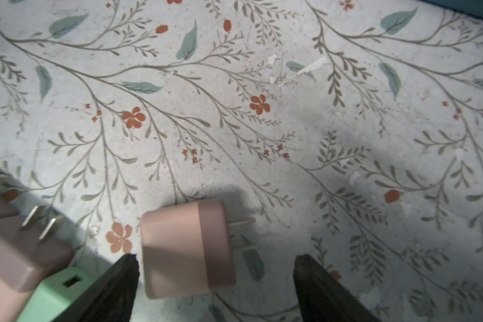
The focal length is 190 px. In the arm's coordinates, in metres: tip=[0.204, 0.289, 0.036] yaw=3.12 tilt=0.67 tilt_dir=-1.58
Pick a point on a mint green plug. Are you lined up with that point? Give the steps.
Mint green plug: at (60, 288)
Where the gripper would land if lowered straight down: (221, 264)
Error right in the image ≈ -0.086 m
Error up in the image ≈ -0.015 m
Image right, in the arm's axes = (cos(yaw), sin(yaw)) = (cos(3.12), sin(3.12)) = (-1.000, 0.022)
Image up, in the arm's axes = (-sin(yaw), cos(yaw)) = (-0.022, -1.000)
Move = error right * image right + error up * image up = -0.086 * (-1.000, 0.022) + (-0.015) * (-0.022, -1.000) = (0.086, 0.013) m
New position = tip + move = (0.204, 0.289) + (0.086, 0.013) = (0.290, 0.302) m
Distance to move = sqrt(0.086^2 + 0.013^2) = 0.087 m
Lined up (within 0.02 m)? 0.087 >= 0.02, so no
